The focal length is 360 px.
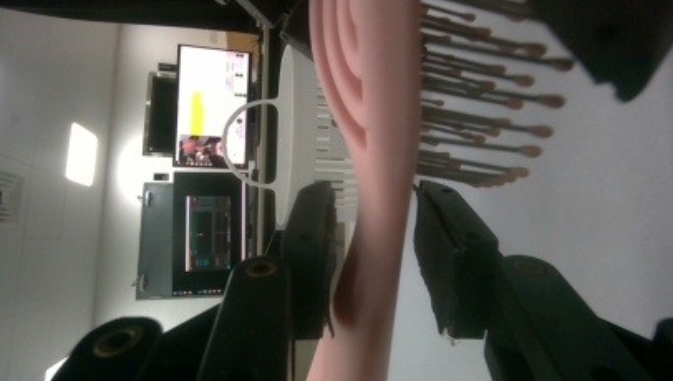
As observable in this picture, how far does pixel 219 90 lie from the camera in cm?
178.3

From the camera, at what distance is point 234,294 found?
64 millimetres

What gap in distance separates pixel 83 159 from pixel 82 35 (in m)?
1.324

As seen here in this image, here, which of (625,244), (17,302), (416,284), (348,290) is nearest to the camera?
(348,290)

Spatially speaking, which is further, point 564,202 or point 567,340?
point 564,202

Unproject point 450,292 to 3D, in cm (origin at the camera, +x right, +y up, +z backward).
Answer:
(2.5, -2.2, -7.9)

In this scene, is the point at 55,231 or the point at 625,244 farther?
the point at 55,231

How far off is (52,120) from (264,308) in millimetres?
4438

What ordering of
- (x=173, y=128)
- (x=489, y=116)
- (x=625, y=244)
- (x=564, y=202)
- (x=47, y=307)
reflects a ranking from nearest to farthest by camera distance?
(x=625, y=244) → (x=564, y=202) → (x=489, y=116) → (x=173, y=128) → (x=47, y=307)

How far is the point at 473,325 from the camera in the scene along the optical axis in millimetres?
79

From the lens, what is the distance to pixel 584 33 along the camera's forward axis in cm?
14.5

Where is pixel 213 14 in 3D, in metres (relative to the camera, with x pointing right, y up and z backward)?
(-0.665, 0.953, -1.933)

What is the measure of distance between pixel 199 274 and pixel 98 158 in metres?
3.145

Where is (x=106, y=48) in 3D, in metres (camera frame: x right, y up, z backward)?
(-2.586, 1.599, -4.046)

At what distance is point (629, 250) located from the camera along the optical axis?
12.7 cm

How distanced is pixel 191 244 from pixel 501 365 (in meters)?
1.849

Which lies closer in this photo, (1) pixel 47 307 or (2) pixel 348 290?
(2) pixel 348 290

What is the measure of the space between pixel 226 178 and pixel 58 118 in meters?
2.885

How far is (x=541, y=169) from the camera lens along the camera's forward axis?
0.546 feet

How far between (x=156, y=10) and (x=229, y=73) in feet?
1.832

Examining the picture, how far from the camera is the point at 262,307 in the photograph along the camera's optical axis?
2.40 inches

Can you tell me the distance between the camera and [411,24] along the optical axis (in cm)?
7.7

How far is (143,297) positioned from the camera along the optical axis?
413.3 cm
